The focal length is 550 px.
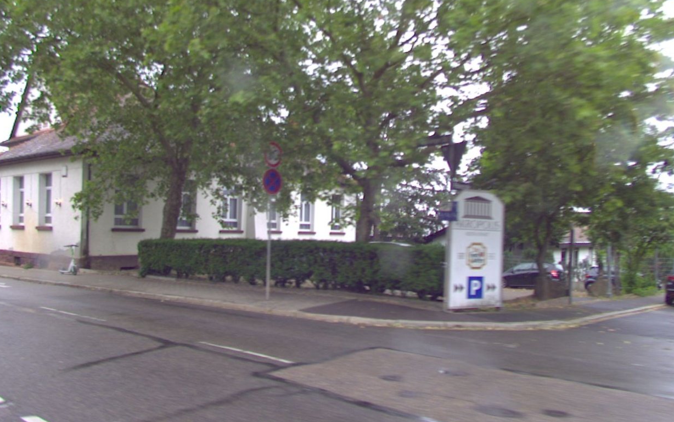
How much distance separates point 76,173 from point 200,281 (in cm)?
831

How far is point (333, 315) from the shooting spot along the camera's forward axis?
1090 centimetres

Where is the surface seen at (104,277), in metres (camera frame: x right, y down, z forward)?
(-8.95, 2.50, 20.56)

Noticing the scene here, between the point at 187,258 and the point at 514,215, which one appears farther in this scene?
the point at 187,258

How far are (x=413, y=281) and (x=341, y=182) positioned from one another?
3.99 m

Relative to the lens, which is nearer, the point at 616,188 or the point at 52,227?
the point at 616,188

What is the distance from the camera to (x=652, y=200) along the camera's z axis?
13.5 metres

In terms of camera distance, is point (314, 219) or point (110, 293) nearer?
point (110, 293)

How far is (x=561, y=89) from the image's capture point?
790 cm

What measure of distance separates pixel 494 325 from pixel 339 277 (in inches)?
164

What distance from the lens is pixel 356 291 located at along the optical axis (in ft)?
43.9

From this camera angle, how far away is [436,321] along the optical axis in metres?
10.6

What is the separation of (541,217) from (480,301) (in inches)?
197

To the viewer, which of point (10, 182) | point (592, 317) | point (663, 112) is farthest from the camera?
point (10, 182)

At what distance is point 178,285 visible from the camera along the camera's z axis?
17336 mm

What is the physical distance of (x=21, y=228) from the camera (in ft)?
84.5

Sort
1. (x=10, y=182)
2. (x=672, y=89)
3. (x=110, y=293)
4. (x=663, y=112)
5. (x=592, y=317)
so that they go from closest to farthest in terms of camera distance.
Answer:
(x=672, y=89) → (x=663, y=112) → (x=592, y=317) → (x=110, y=293) → (x=10, y=182)

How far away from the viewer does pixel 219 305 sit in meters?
12.6

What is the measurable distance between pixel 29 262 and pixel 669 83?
25.9 m

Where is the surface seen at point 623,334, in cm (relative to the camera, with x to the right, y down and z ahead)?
(534, 225, 1045)

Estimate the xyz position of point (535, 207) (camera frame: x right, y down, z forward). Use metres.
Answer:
(4.70, -0.06, 13.25)

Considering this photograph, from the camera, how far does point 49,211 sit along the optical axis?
25.3m

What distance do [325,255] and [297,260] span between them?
0.79 m
